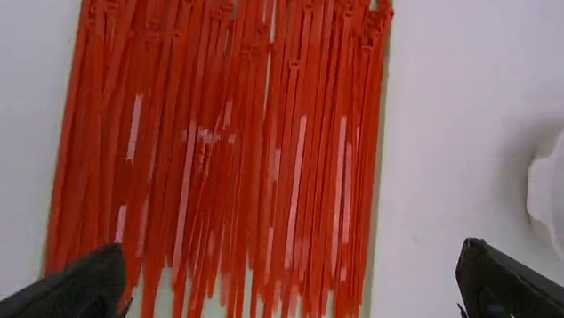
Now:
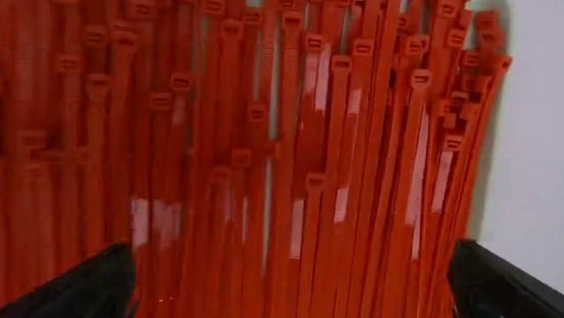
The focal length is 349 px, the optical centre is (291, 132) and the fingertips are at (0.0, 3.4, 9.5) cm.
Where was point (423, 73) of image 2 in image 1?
[349, 12]
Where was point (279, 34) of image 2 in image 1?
out of view
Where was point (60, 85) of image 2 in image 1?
out of view
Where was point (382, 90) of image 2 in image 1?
[329, 21]
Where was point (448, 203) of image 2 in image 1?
[367, 81]
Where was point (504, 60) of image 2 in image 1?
[390, 10]
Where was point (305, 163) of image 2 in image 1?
[289, 53]
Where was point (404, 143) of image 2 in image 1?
[341, 48]
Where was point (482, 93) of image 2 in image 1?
[380, 27]
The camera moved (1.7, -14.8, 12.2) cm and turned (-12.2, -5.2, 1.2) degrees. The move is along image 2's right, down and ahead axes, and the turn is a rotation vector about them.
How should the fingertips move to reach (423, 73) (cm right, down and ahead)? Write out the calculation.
Match in image 1: (349, 12)
Lens distortion: small
Corrected for the turn = (349, 12) rotated by (12.2, 5.2, -1.2) degrees = (387, -85)
Shift in y = -85 - 73 = -158 px
Pixels from centre = -85 - 132 = -217 px
Depth = (focal length * move down - pixels from centre * move ahead) / shift = (349 * (-14.8) - (-217) * 12.2) / (-158) = (-5165.2 - (-2647.4)) / (-158) = -2517.8 / (-158) = 15.9 cm
Right of the camera = (x - centre x) * depth / focal length = (423 - 291) * 15.9 / 349 = 6.0 cm
Down from the camera = (y - centre y) * depth / focal length = (73 - 132) * 15.9 / 349 = -2.7 cm
Offset = (right, down, depth) - fingertips = (6.0, -2.7, 15.9) - (0.0, 3.4, 9.5) = (6.0, -6.1, 6.4) cm
Between the fingers? no
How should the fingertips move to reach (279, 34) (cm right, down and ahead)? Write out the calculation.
Match in image 1: out of view, so can't triangulate
Depth: about 15.7 cm
Right of the camera = (x - centre x) * depth / focal length = (279 - 291) * 15.7 / 349 = -0.5 cm
Down from the camera = (y - centre y) * depth / focal length = (34 - 132) * 15.7 / 349 = -4.4 cm
Offset = (right, down, depth) - fingertips = (-0.5, -4.4, 15.7) - (0.0, 3.4, 9.5) = (-0.5, -7.8, 6.2) cm
Between the fingers? no
